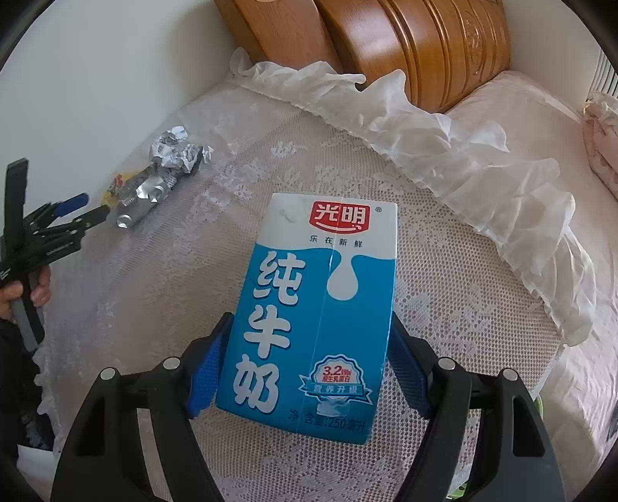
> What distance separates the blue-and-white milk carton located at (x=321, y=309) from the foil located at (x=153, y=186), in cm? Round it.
20 cm
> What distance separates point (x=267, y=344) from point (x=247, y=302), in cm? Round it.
2 cm
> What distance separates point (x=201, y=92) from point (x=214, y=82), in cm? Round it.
3 cm
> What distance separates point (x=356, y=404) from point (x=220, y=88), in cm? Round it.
47 cm
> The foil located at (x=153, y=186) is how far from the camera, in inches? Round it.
7 in
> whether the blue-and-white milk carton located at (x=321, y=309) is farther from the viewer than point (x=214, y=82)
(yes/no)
no
